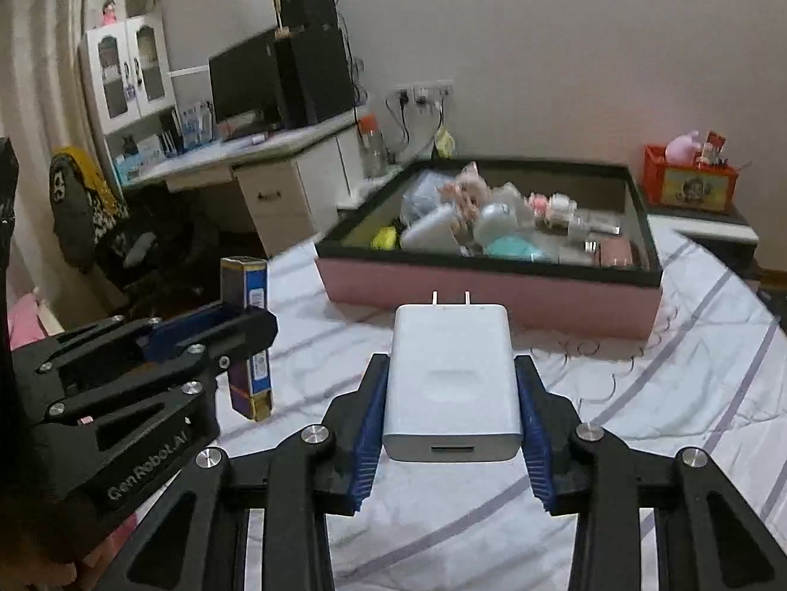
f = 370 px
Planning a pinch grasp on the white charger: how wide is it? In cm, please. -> 3.6 cm
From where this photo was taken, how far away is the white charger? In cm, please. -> 10.3 cm
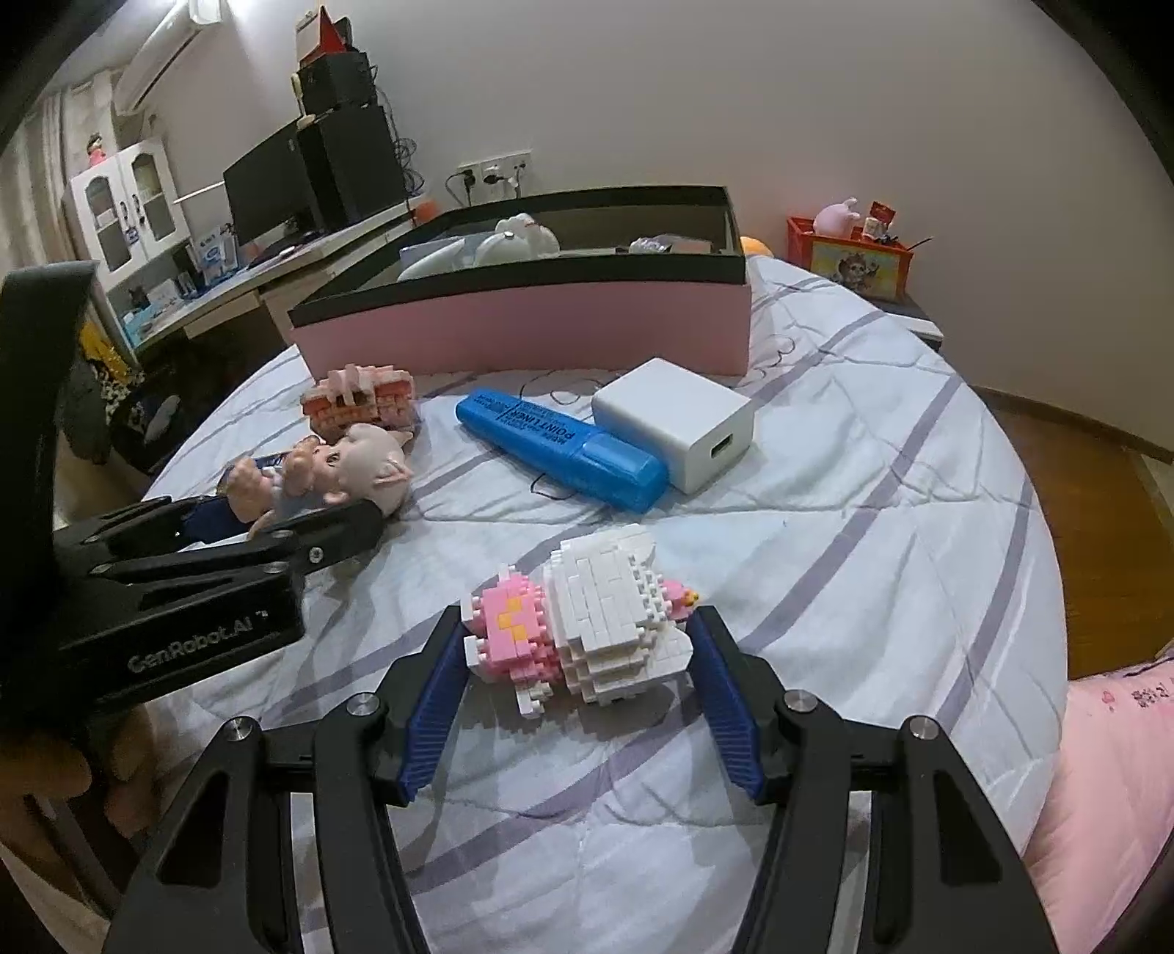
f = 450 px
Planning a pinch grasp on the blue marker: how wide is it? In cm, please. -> 2.4 cm
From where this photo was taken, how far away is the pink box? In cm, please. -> 20.6 cm
